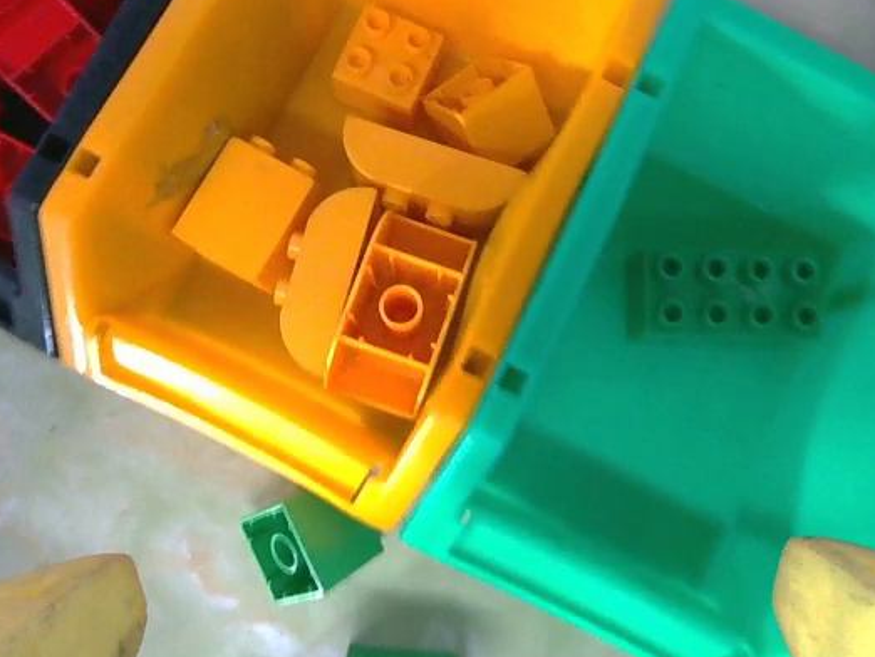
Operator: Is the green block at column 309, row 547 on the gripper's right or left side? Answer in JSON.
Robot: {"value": "left"}
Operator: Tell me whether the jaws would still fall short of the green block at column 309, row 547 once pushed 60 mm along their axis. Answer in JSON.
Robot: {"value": true}
